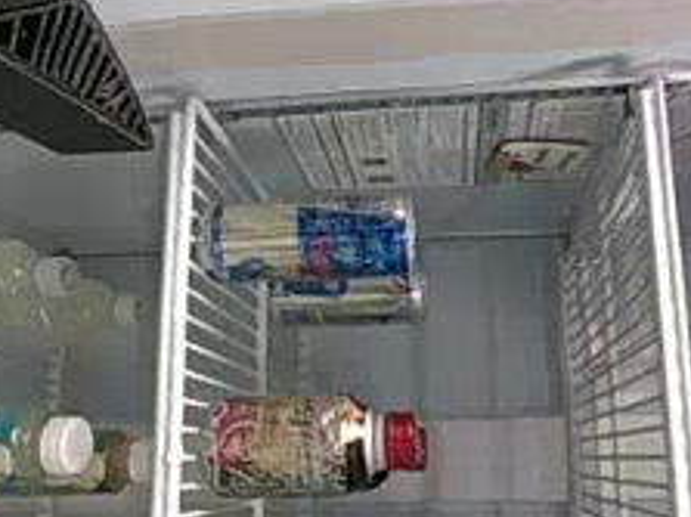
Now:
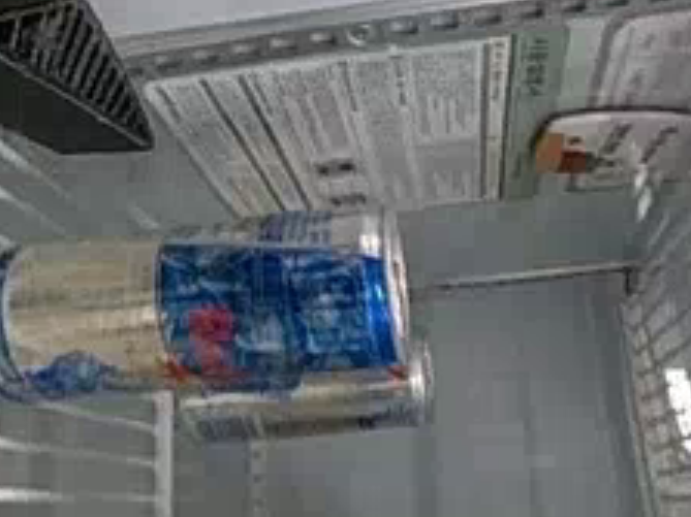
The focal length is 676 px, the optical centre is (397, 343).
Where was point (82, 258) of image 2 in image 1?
[258, 212]
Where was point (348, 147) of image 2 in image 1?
[383, 151]
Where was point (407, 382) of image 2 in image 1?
[410, 296]
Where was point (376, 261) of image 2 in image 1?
[401, 222]
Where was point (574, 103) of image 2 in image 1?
[516, 135]
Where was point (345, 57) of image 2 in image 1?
[388, 110]
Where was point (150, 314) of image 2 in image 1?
[292, 240]
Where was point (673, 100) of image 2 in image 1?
[573, 136]
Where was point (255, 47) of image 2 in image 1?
[340, 104]
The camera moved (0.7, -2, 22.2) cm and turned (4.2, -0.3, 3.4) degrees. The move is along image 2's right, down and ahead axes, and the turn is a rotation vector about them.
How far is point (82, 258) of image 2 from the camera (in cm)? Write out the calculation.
Match in image 1: (258, 212)
Lens distortion: small
With the camera's turn undone = (258, 212) rotated by (-4.2, 0.3, -3.4) degrees = (257, 271)
Parallax in x = 257 - 82 = 175 px
Pixels from centre = 257 - 397 = -140 px
Depth = (focal length × move right - pixels from centre × move ahead) / parallax = (676 × 0.7 - (-140) × 22.2) / 175 = (473.2 - (-3108)) / 175 = 3581.2 / 175 = 20.5 cm
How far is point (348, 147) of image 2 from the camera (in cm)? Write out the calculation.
Match in image 1: (383, 151)
Lens distortion: small
With the camera's turn undone = (383, 151) rotated by (-4.2, 0.3, -3.4) degrees = (377, 205)
Parallax in y = 205 - 147 = 58 px
Pixels from centre = 205 - 343 = -138 px
Depth = (focal length × move down - pixels from centre × move ahead) / parallax = (676 × (-2) - (-138) × 22.2) / 58 = (-1352 - (-3063.6)) / 58 = 1711.6 / 58 = 29.5 cm
